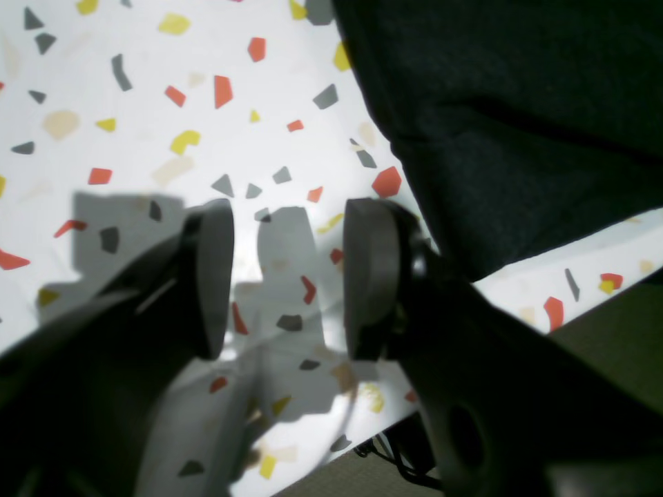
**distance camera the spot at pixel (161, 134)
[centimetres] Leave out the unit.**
14.6

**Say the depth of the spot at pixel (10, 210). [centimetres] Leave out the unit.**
13.3

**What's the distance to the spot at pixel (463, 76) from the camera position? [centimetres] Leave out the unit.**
16.4

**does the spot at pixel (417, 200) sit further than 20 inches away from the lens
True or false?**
false

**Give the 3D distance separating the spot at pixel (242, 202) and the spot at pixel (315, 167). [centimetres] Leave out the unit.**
3.5

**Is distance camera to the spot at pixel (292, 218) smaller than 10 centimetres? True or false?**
false

